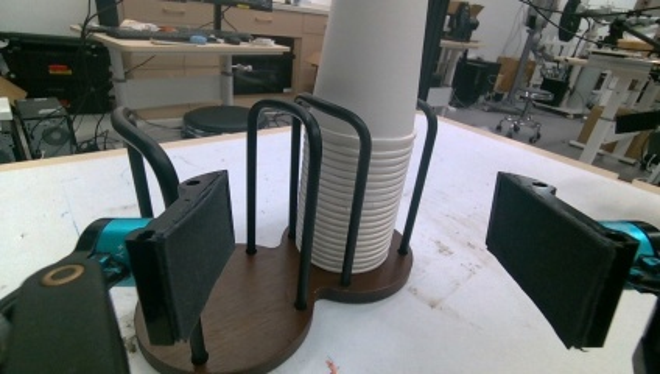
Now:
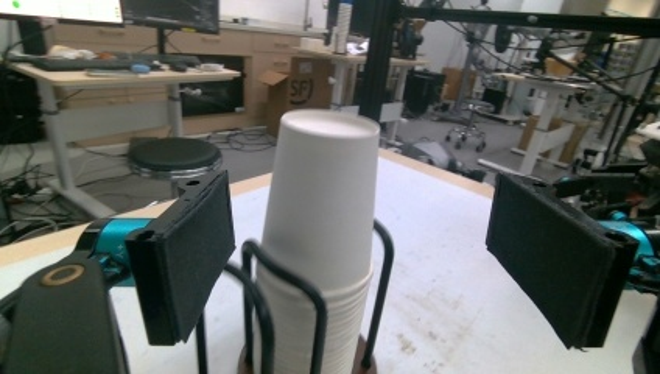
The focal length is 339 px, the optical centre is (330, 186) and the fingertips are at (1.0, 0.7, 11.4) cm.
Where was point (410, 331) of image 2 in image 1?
[448, 239]
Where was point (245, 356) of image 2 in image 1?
[288, 233]
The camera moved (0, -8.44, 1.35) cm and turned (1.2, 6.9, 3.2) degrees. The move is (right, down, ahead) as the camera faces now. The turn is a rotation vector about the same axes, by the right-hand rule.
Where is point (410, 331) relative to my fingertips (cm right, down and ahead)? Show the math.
In image 1: (448, 239)
Lens distortion: small
Without the rotation = (448, 239) rotated by (-1.2, -6.9, -3.2) degrees = (407, 239)
Shift in y = 239 − 331 = -92 px
Pixels from centre = 239 − 186 = 53 px
Depth = (focal length × move down − pixels from centre × move ahead) / shift = (339 × (-8.44) − 53 × 1.35) / (-92) = (-2861.16 − 71.55) / (-92) = -2932.71 / (-92) = 31.9 cm
Right of the camera = (x − centre x) × depth / focal length = (410 − 330) × 31.9 / 339 = 7.5 cm
Down from the camera = (y − centre y) × depth / focal length = (331 − 186) × 31.9 / 339 = 13.6 cm
From the fingertips = (right, down, depth) − fingertips = (7.5, 13.6, 31.9) − (1.0, 0.7, 11.4) = (6.5, 12.9, 20.5) cm
Would the fingertips close on that exact spot? no
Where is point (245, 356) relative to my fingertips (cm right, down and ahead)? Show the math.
In image 1: (288, 233)
Lens distortion: small
Without the rotation = (288, 233) rotated by (-1.2, -6.9, -3.2) degrees = (249, 245)
Shift in y = 245 − 356 = -111 px
Pixels from centre = 245 − 186 = 59 px
Depth = (focal length × move down − pixels from centre × move ahead) / shift = (339 × (-8.44) − 59 × 1.35) / (-111) = (-2861.16 − 79.65) / (-111) = -2940.81 / (-111) = 26.5 cm
Right of the camera = (x − centre x) × depth / focal length = (245 − 330) × 26.5 / 339 = -6.6 cm
Down from the camera = (y − centre y) × depth / focal length = (356 − 186) × 26.5 / 339 = 13.3 cm
From the fingertips = (right, down, depth) − fingertips = (-6.6, 13.3, 26.5) − (1.0, 0.7, 11.4) = (-7.6, 12.6, 15.1) cm
Would the fingertips close on that exact spot? no
